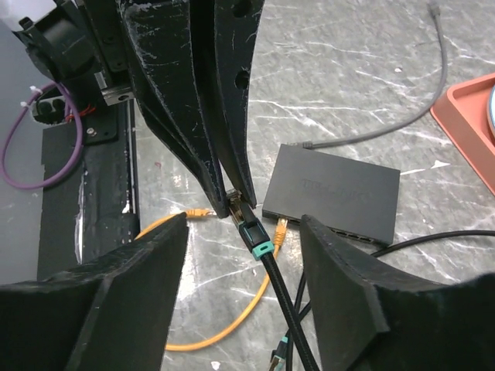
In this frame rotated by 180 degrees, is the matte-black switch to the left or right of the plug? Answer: left
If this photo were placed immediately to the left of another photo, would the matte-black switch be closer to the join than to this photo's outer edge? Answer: yes
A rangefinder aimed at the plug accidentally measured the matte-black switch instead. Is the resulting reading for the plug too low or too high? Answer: too high
